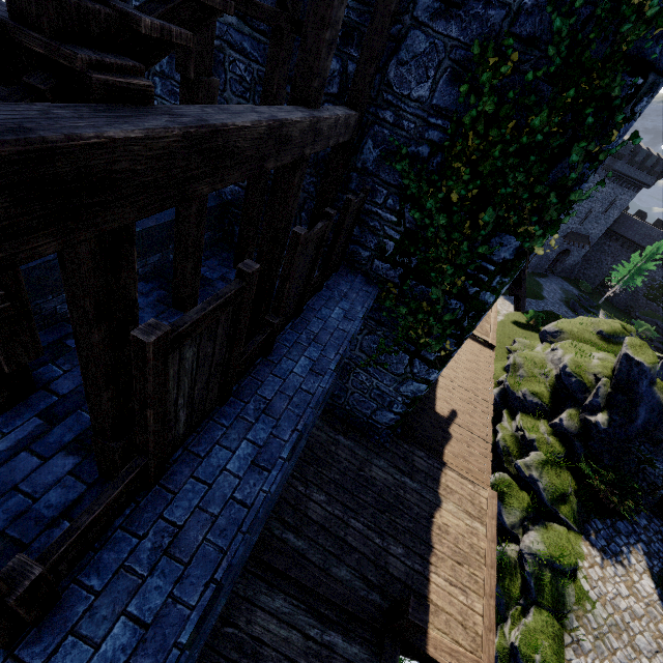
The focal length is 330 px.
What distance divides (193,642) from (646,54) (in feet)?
24.6

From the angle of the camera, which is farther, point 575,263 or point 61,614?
point 575,263

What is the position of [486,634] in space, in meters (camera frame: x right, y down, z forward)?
(2.92, 5.72, 6.26)

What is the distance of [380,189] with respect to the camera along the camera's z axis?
6047mm

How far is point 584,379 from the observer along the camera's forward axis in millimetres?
16812

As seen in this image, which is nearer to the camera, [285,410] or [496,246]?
[285,410]

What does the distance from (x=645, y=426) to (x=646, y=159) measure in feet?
136

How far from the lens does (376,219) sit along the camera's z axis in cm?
633

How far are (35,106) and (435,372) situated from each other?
291 inches

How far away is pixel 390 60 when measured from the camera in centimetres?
511

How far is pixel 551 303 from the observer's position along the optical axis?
127 ft

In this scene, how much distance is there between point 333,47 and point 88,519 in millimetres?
4585

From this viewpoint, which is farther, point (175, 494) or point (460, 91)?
point (460, 91)

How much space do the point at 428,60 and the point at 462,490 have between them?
9098mm

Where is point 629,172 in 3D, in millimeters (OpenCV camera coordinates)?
(36050, -19247, 40125)

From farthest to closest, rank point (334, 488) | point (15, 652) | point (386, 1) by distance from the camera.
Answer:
point (334, 488)
point (386, 1)
point (15, 652)

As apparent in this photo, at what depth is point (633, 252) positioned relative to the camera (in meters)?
47.8

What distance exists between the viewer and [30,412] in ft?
12.7

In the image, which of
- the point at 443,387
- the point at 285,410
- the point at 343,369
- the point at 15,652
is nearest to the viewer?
the point at 15,652

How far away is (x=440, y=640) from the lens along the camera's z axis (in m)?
5.95

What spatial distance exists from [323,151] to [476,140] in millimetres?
2635

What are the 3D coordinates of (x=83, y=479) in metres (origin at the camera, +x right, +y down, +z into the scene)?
(-2.66, 1.58, 3.55)

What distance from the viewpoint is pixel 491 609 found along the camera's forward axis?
21.7 feet
